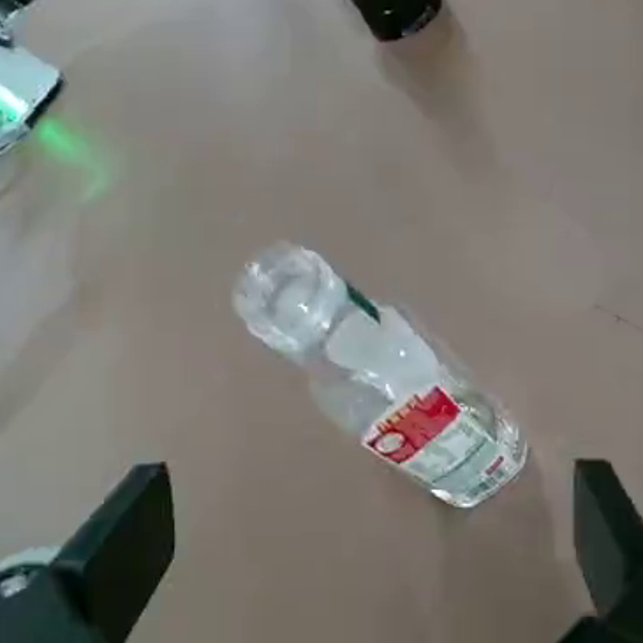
The drink appears at a camera distance of 297 millimeters.
